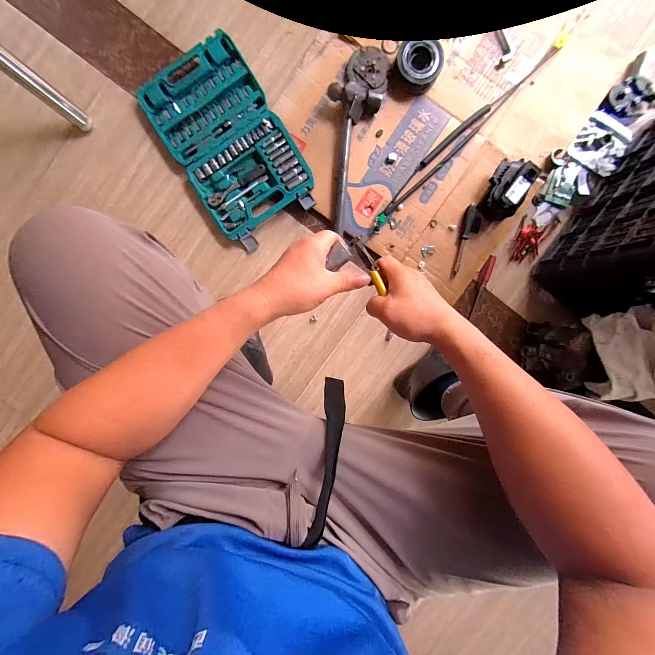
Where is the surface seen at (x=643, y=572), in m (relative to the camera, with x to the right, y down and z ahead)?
(0.201, 0.156, 0.175)

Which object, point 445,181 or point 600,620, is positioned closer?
point 600,620

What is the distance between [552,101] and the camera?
643mm

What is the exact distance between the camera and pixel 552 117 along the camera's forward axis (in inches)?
25.24

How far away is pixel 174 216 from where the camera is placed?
67.2 centimetres

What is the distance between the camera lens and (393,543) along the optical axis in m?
0.321

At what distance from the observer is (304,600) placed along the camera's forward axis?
0.238 meters

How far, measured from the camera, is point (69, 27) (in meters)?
0.652

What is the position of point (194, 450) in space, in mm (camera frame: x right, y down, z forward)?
(-158, 146, 326)

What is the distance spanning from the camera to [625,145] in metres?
0.652

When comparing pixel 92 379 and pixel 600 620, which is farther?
pixel 92 379

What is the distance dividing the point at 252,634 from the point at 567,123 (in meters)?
1.021

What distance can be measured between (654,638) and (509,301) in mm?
659

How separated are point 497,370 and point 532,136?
0.710 meters

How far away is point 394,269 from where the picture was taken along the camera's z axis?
0.320 m

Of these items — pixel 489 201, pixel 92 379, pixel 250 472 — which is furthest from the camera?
pixel 489 201

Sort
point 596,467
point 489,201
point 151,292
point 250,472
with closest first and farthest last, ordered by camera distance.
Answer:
point 596,467 → point 151,292 → point 250,472 → point 489,201

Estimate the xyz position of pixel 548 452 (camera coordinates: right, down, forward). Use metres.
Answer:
(0.175, 0.099, 0.218)

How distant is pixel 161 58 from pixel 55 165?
367 millimetres

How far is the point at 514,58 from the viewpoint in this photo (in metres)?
0.642

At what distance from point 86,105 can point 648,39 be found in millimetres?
1354

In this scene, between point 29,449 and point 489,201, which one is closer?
point 29,449

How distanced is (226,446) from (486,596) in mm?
963
